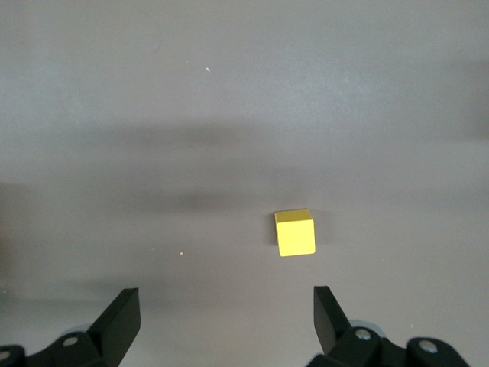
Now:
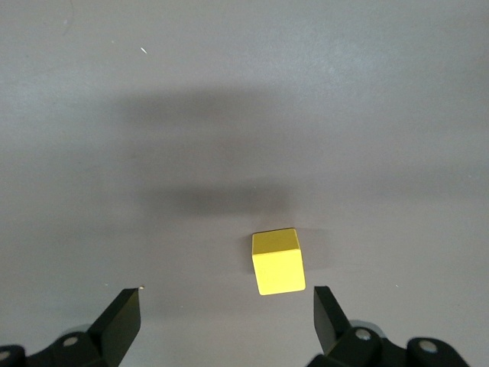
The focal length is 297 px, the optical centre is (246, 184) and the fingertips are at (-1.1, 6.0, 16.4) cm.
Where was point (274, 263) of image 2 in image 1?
[292, 231]
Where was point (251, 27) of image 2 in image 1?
[286, 59]
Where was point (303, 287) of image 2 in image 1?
[314, 251]
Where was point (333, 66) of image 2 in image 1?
[342, 90]
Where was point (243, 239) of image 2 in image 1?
[267, 216]
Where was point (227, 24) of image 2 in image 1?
[269, 56]
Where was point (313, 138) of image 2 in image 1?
[325, 141]
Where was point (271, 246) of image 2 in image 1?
[290, 218]
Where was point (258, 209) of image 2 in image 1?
[280, 193]
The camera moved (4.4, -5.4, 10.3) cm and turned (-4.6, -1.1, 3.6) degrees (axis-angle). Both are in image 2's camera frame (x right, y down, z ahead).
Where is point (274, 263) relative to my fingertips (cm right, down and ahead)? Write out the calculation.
Match in image 1: (292, 231)
Lens distortion: small
Without the rotation = (292, 231) rotated by (4.6, 1.1, -3.6) degrees = (300, 204)
Disparity in y = 204 − 263 = -59 px
Pixels from centre = 204 − 184 = 20 px
Depth = (focal length × move down − pixels from centre × move ahead) ÷ disparity = (297 × (-5.4) − 20 × 10.3) ÷ (-59) = (-1603.8 − 206) ÷ (-59) = -1809.8 ÷ (-59) = 30.7 cm
Right of the camera = (x − centre x) × depth ÷ focal length = (274 − 246) × 30.7 ÷ 297 = 2.9 cm
Down from the camera = (y − centre y) × depth ÷ focal length = (263 − 184) × 30.7 ÷ 297 = 8.2 cm
Offset = (right, down, depth) − fingertips = (2.9, 8.2, 30.7) − (-1.1, 6.0, 16.4) = (4.0, 2.2, 14.3) cm
Between the fingers? no
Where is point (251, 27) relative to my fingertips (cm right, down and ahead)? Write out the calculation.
Match in image 1: (286, 59)
Lens distortion: small
Without the rotation = (286, 59) rotated by (4.6, 1.1, -3.6) degrees = (284, 27)
Disparity in x = 284 − 251 = 33 px
Pixels from centre = 284 − 246 = 38 px
Depth = (focal length × move right − pixels from centre × move ahead) ÷ disparity = (297 × 4.4 − 38 × 10.3) ÷ 33 = (1306.8 − 391.4) ÷ 33 = 915.4 ÷ 33 = 27.7 cm
Right of the camera ≈ 0.5 cm
Down from the camera ≈ -14.8 cm
Offset = (right, down, depth) − fingertips = (0.5, -14.8, 27.7) − (-1.1, 6.0, 16.4) = (1.6, -20.8, 11.3) cm
Between the fingers? no
